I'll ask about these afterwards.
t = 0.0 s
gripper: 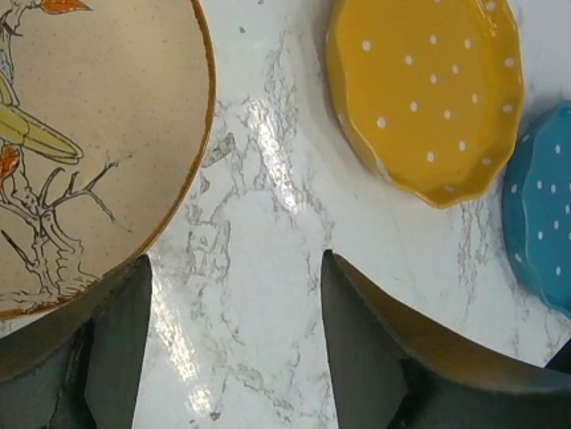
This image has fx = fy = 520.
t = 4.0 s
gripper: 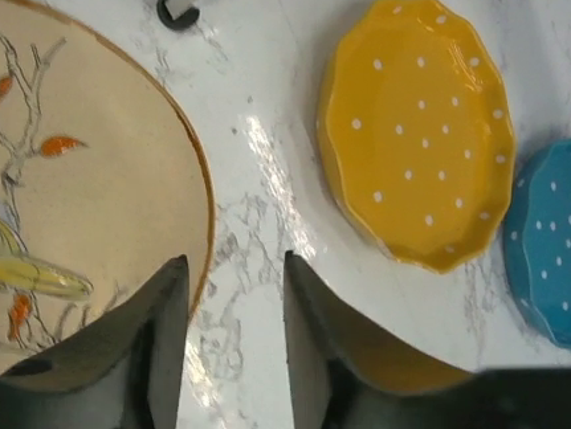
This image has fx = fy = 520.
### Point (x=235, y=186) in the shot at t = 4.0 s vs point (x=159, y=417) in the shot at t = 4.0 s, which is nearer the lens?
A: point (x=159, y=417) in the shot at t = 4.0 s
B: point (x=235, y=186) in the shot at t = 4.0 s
A

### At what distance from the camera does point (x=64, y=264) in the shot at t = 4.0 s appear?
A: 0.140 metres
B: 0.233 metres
B

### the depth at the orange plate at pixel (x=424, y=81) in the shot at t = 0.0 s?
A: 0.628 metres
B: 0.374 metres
B

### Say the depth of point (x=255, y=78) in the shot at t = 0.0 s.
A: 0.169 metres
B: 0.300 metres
B

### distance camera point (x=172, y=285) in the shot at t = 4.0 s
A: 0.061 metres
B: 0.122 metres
B

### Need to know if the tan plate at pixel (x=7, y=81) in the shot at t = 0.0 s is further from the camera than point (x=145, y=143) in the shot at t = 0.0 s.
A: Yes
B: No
B

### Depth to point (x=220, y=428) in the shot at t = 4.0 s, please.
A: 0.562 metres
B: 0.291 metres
B

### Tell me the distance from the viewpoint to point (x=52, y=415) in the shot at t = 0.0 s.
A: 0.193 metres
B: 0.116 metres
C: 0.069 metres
C

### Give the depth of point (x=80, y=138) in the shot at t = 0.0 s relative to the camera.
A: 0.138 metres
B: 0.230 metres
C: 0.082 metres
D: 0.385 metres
B

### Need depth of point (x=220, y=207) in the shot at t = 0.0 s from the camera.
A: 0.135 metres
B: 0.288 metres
B

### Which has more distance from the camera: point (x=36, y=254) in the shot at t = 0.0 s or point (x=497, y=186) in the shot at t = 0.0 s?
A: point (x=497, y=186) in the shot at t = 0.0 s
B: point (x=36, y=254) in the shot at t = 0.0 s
A

